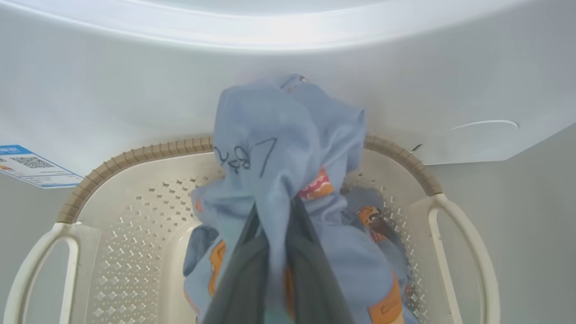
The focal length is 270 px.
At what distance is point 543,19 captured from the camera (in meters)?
0.142

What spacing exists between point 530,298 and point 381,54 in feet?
1.172

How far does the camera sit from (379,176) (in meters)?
0.247

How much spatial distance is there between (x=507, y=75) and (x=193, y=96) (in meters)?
0.224

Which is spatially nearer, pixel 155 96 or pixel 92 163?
pixel 155 96

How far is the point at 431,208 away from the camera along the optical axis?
0.684 ft

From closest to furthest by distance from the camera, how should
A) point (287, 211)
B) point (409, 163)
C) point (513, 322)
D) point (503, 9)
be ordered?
1. point (287, 211)
2. point (503, 9)
3. point (409, 163)
4. point (513, 322)

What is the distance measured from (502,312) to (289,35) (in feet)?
1.253

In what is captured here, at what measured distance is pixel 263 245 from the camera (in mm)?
79

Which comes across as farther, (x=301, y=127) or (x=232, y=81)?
(x=232, y=81)

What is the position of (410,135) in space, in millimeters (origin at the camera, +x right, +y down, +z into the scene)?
(125, -27, 278)

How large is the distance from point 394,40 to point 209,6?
103 millimetres

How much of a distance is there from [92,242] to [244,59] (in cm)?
19.1

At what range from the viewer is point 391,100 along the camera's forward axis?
0.693 ft

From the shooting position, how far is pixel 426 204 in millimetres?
212

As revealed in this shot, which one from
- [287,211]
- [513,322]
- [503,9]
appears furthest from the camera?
[513,322]

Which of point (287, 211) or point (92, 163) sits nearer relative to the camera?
point (287, 211)

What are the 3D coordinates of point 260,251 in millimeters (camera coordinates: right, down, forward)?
(-8, 25, 76)

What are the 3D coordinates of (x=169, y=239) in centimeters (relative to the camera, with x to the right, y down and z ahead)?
(-14.1, 9.2, 32.3)

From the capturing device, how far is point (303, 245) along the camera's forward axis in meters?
0.077

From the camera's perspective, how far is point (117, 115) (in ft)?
0.625

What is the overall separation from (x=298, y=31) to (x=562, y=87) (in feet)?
0.759

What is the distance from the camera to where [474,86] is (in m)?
0.203
